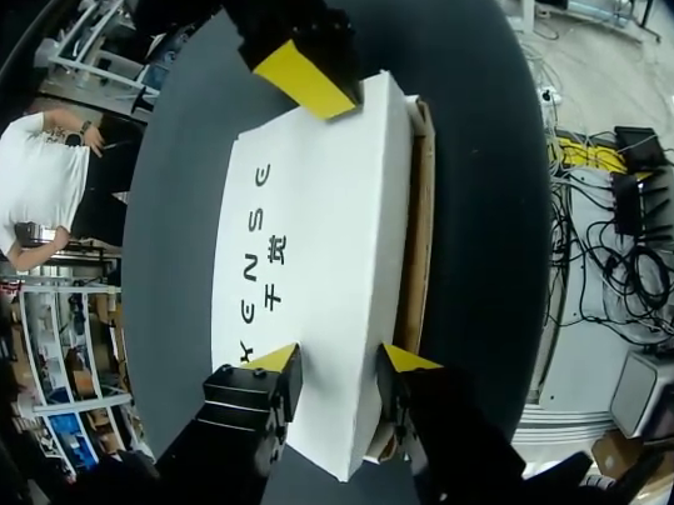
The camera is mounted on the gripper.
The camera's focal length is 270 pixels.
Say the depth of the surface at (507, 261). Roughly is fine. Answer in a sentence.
Seen from the camera, the surface at (507, 261) lies at a depth of 129 millimetres.

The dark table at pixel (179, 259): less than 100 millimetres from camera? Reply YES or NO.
NO

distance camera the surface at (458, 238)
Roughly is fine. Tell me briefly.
The depth of the surface at (458, 238) is 145 millimetres.

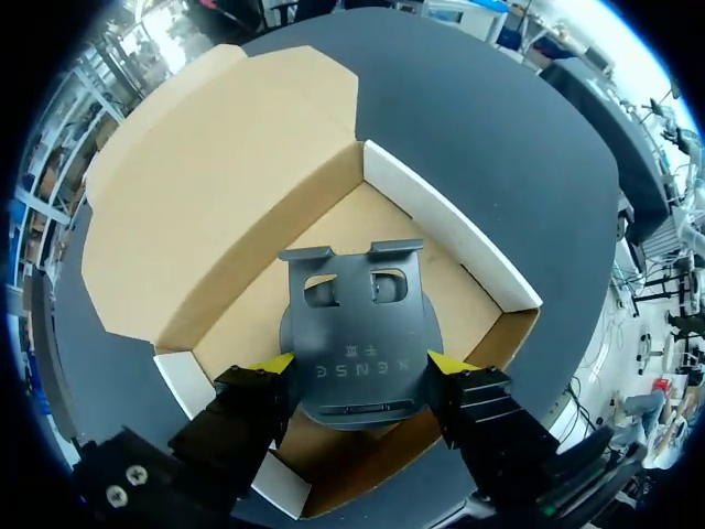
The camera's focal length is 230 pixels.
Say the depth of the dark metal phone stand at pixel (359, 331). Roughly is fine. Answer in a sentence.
Seen from the camera, the dark metal phone stand at pixel (359, 331) lies at a depth of 104 millimetres.

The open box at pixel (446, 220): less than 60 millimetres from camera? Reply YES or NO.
NO

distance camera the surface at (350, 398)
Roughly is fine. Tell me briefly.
The depth of the surface at (350, 398) is 99 millimetres.

